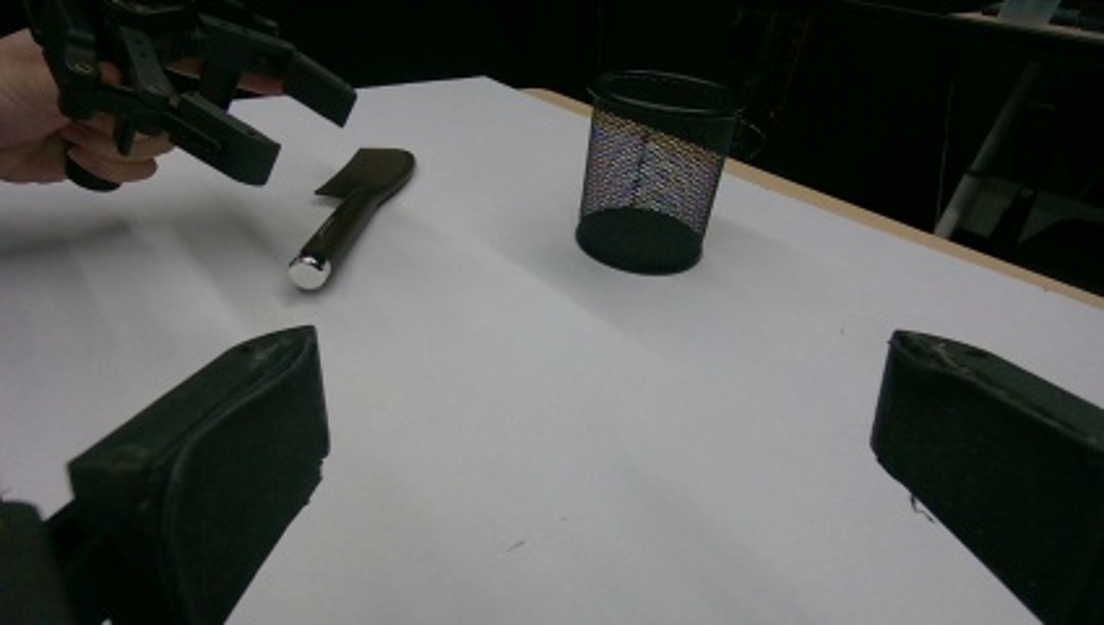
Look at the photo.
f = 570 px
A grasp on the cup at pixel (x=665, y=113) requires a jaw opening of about 7.6 cm.
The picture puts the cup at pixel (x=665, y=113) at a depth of 29.2 cm.
